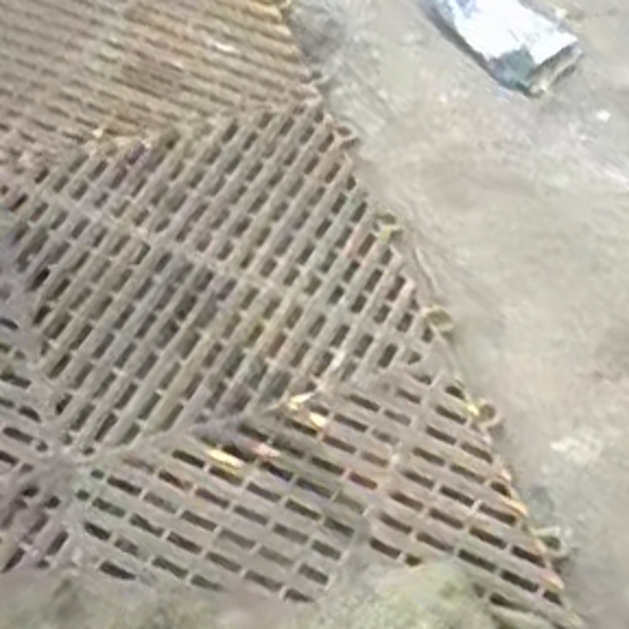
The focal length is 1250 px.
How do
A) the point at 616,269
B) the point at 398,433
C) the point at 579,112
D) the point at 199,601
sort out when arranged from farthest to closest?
the point at 579,112 > the point at 616,269 > the point at 398,433 > the point at 199,601

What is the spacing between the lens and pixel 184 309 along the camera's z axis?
639 mm

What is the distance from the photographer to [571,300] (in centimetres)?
66.4

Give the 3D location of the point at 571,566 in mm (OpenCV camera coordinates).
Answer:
(115, 114, 572)

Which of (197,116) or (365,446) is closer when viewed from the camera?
(365,446)

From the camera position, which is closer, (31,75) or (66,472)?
(66,472)

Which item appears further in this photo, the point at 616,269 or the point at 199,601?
the point at 616,269

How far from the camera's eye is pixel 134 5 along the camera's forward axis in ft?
2.528

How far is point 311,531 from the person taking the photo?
1.878 ft

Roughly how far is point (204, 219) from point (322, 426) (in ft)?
0.461

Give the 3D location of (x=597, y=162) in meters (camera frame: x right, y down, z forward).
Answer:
(0.162, -0.087, 0.728)

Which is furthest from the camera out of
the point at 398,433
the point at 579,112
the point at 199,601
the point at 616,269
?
the point at 579,112

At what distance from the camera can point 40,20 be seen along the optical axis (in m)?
0.769

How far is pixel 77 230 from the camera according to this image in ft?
2.186

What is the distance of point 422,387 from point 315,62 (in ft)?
0.791

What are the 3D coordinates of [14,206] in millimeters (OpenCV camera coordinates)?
(-163, -59, 672)

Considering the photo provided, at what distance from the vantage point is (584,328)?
65.2 centimetres

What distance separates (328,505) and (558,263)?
197 mm

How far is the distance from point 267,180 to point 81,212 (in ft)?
0.339

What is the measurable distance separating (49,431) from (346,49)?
31.4cm

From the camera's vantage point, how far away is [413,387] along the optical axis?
61.4 centimetres

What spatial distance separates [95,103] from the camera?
72.3 centimetres

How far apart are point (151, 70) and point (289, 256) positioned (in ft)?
0.534
